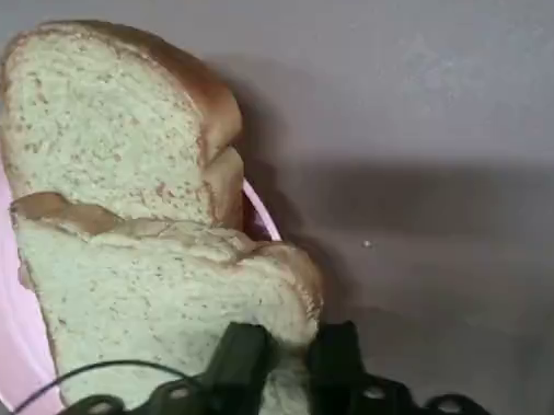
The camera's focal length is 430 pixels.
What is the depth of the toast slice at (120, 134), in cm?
16.0
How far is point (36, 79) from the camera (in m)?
0.157
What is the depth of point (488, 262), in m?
0.179
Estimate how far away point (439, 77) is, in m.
0.171
